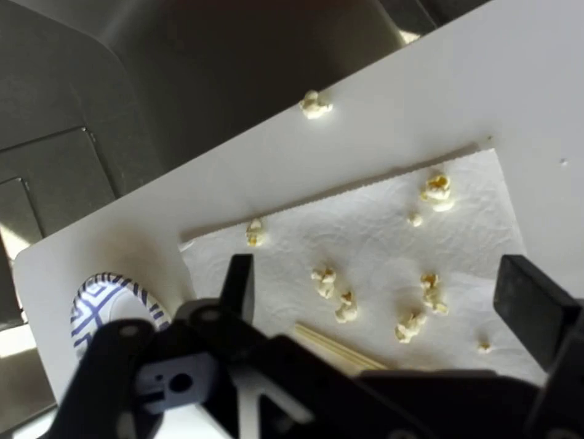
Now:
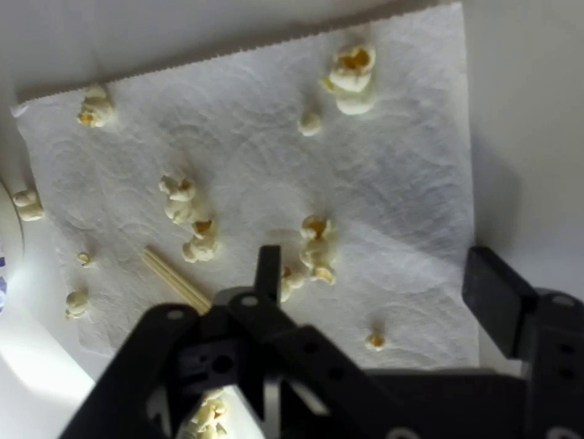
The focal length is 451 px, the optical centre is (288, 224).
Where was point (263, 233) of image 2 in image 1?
[389, 293]
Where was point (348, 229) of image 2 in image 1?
[449, 278]
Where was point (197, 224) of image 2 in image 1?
[343, 296]
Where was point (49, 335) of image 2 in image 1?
[202, 419]
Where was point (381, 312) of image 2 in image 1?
[482, 326]
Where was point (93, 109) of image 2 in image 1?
[256, 235]
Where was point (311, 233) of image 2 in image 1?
[427, 284]
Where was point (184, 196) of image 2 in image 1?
[331, 279]
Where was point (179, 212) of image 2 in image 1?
[328, 290]
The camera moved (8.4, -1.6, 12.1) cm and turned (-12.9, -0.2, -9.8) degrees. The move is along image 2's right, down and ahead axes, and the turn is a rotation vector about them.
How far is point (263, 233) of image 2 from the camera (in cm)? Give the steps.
Same point in image 1: (389, 293)
Lens distortion: small
With the camera's turn undone = (389, 293) rotated by (12.9, 0.2, 9.8) degrees = (385, 207)
Disparity in x = 385 - 263 = 122 px
Pixels from centre = 385 - 288 = 97 px
Depth = (focal length * move right - pixels from centre * move ahead) / disparity = (451 * 8.4 - 97 * 12.1) / 122 = (3788.4 - 1173.7) / 122 = 2614.7 / 122 = 21.4 cm
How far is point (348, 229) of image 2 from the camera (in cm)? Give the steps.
Same point in image 1: (449, 278)
Lens distortion: small
With the camera's turn undone = (449, 278) rotated by (12.9, 0.2, 9.8) degrees = (447, 203)
Disparity in x = 447 - 348 = 99 px
Pixels from centre = 447 - 288 = 159 px
Depth = (focal length * move right - pixels from centre * move ahead) / disparity = (451 * 8.4 - 159 * 12.1) / 99 = (3788.4 - 1923.9) / 99 = 1864.5 / 99 = 18.8 cm
